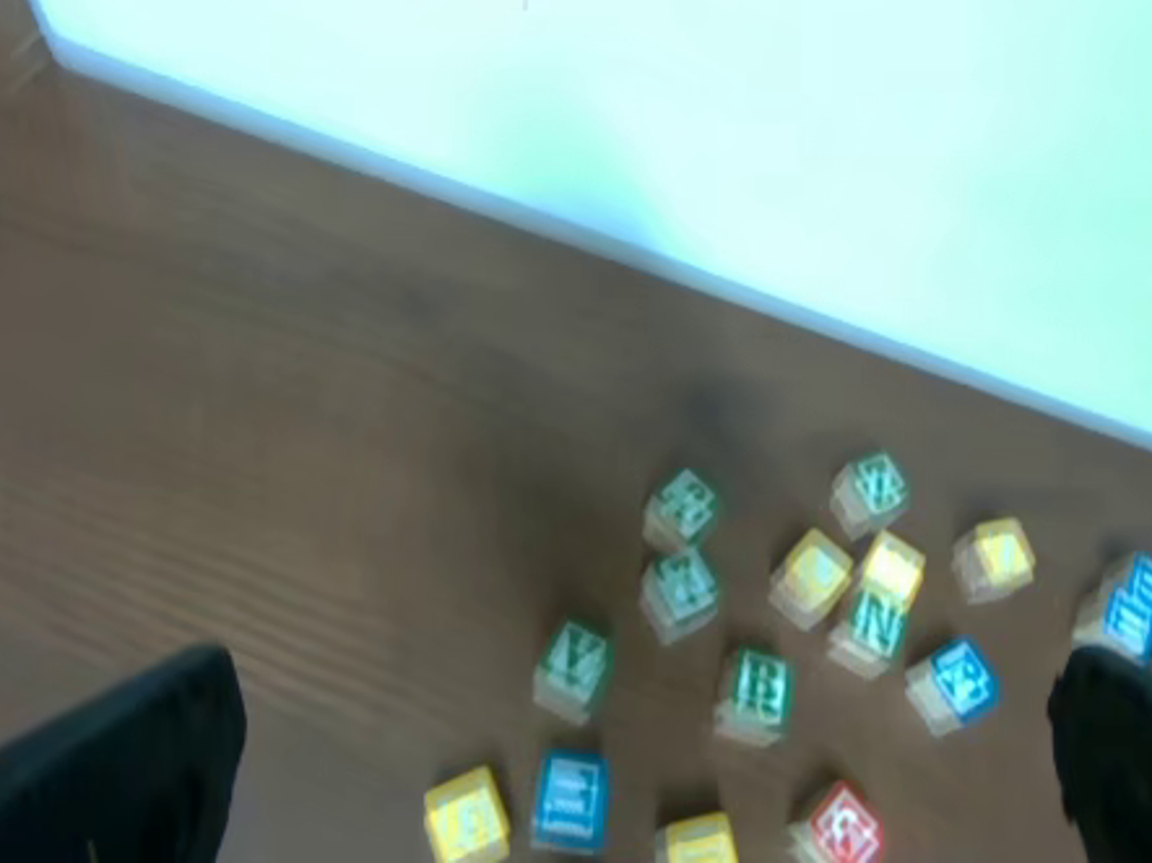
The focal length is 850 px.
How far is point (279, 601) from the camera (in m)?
0.429
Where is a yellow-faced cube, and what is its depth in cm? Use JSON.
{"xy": [810, 580], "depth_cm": 45.9}
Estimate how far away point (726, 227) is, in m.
0.562
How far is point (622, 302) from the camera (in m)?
0.573
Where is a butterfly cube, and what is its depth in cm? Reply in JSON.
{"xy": [950, 679], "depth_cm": 44.5}
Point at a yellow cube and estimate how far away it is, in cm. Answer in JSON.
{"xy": [890, 573], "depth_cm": 47.1}
